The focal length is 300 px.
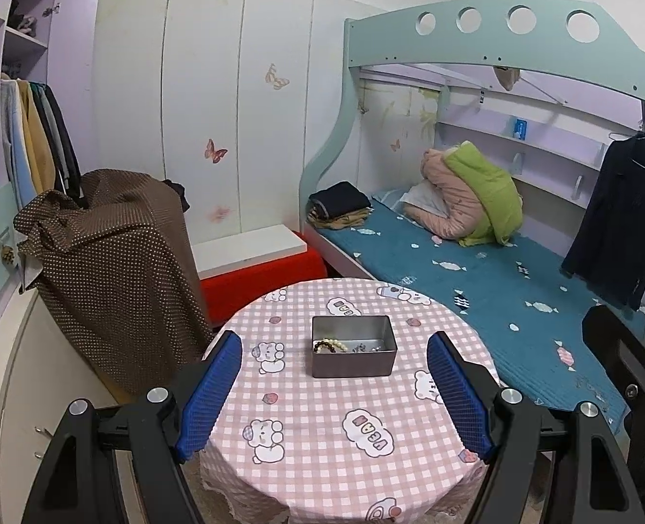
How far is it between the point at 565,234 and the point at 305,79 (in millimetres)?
1818

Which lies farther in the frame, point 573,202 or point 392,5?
point 392,5

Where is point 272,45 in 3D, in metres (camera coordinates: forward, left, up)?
(1.251, 0.273, 1.121)

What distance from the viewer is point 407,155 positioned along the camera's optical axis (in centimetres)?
202.9

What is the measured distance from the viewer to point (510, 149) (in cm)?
158.6

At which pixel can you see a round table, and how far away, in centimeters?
(333, 431), 40.8 centimeters

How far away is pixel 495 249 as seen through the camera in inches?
59.27

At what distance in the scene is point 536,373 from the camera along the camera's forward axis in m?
0.761

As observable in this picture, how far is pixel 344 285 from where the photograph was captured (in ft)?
2.441

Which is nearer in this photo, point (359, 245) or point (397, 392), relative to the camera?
point (397, 392)

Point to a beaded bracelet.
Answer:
(331, 346)

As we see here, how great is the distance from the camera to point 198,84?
46.80 inches

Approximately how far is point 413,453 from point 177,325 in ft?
2.533

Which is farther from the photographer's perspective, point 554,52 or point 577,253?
point 577,253

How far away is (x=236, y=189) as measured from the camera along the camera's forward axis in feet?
5.123

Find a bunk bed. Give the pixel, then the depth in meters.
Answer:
(480, 273), 1.299 meters

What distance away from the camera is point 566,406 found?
2.025 feet

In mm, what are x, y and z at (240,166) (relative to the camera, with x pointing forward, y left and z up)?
(1511, 443, 511)

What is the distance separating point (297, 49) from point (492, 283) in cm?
155.6

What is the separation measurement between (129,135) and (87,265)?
815mm
